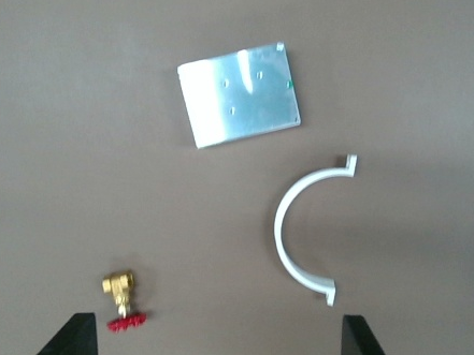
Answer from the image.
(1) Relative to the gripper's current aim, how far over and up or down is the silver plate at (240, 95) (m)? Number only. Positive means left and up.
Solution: [-0.004, 0.134]
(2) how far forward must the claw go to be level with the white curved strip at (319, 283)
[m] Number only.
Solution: 0.381
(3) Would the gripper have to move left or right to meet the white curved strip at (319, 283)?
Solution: right
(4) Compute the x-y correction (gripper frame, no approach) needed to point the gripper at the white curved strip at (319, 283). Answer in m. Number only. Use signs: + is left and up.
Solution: [-0.108, -0.109]
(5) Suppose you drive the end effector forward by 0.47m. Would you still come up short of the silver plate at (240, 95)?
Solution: no
